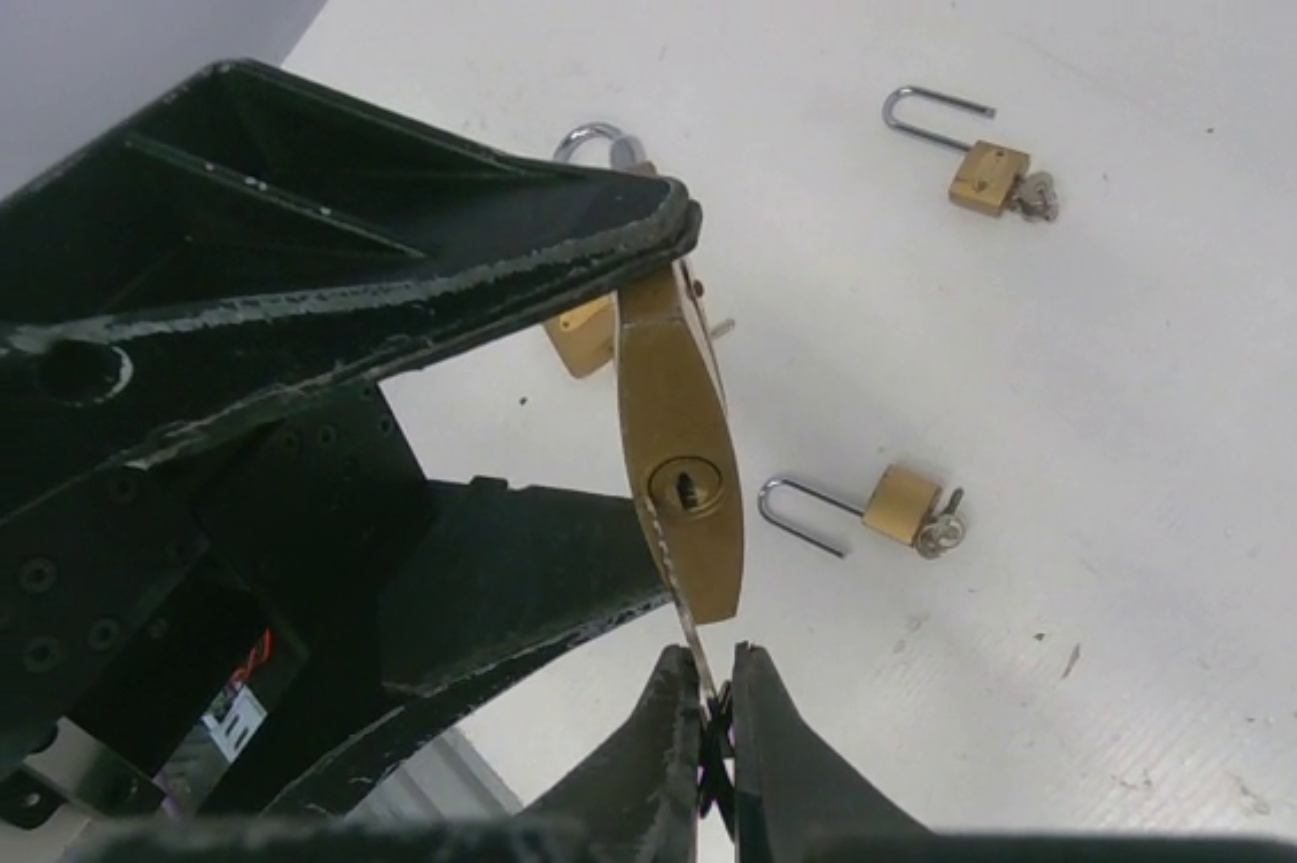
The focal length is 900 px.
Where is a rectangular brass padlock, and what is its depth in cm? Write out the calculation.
Pixel: (988, 177)
Edges: (972, 208), (1005, 147)
Size in the image = sqrt((1005 - 972)^2 + (208 - 147)^2) = 69 px
Physical size ≈ 3.1 cm
Depth = focal length * physical size / size in the image = 900 * 3.1 / 69 = 40.4 cm
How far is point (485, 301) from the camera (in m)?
0.123
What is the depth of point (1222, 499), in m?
0.369
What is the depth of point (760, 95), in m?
0.462
